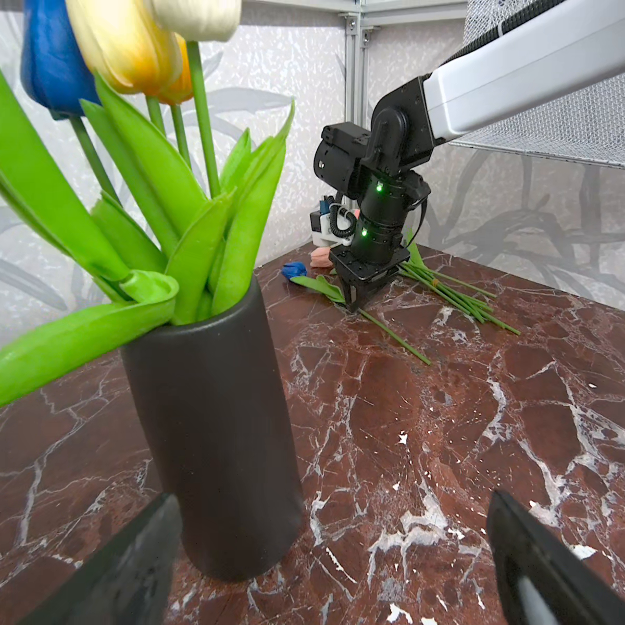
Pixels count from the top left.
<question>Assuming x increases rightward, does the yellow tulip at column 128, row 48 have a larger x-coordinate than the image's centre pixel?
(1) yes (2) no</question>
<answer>(2)</answer>
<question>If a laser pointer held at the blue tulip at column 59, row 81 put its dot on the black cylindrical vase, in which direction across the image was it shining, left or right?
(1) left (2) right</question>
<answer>(2)</answer>
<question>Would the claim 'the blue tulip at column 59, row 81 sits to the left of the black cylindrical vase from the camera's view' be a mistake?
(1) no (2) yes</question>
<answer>(1)</answer>
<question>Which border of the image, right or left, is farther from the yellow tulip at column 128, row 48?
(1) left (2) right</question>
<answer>(2)</answer>
